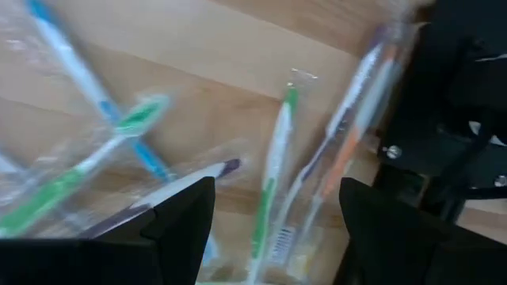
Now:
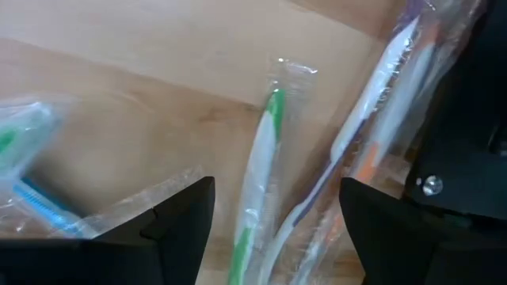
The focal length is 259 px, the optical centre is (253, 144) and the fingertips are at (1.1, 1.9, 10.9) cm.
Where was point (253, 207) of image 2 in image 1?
[275, 165]
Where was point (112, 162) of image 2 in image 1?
[189, 131]
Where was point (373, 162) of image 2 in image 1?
[356, 139]
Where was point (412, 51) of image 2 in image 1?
[378, 65]
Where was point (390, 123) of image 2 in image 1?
[365, 112]
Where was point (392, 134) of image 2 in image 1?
[367, 119]
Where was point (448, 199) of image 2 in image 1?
[406, 162]
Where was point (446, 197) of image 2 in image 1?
[404, 160]
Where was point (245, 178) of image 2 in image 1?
[270, 146]
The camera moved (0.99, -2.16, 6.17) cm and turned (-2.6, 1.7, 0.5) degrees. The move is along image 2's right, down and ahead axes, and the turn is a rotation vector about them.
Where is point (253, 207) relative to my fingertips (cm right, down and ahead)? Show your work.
Same point in image 1: (275, 165)
Lens distortion: small
Corrected for the turn = (275, 165) rotated by (2.6, -1.7, -0.5) degrees = (267, 153)
Disparity in y = 153 - 207 = -54 px
Pixels from centre = 153 - 144 = 9 px
Depth = (focal length * move down - pixels from centre * move ahead) / disparity = (259 * (-2.16) - 9 * 6.17) / (-54) = (-559.44 - 55.53) / (-54) = -614.97 / (-54) = 11.4 cm
Right of the camera = (x - centre x) * depth / focal length = (253 - 253) * 11.4 / 259 = 0.0 cm
Down from the camera = (y - centre y) * depth / focal length = (207 - 144) * 11.4 / 259 = 2.8 cm
From the fingertips = (right, down, depth) - fingertips = (0.0, 2.8, 11.4) - (1.1, 1.9, 10.9) = (-1.1, 0.9, 0.5) cm
If I closed now, would that point be between the fingertips? maybe
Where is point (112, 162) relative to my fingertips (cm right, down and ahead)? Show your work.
Same point in image 1: (189, 131)
Lens distortion: small
Corrected for the turn = (189, 131) rotated by (2.6, -1.7, -0.5) degrees = (180, 120)
Disparity in x = 180 - 112 = 68 px
Pixels from centre = 180 - 253 = -73 px
Depth = (focal length * move right - pixels from centre * move ahead) / disparity = (259 * 0.99 - (-73) * 6.17) / 68 = (256.41 - (-450.41)) / 68 = 706.82 / 68 = 10.4 cm
Right of the camera = (x - centre x) * depth / focal length = (112 - 253) * 10.4 / 259 = -5.7 cm
Down from the camera = (y - centre y) * depth / focal length = (162 - 144) * 10.4 / 259 = 0.7 cm
From the fingertips = (right, down, depth) - fingertips = (-5.7, 0.7, 10.4) - (1.1, 1.9, 10.9) = (-6.8, -1.2, -0.5) cm
If I closed now, would that point be between the fingertips? no
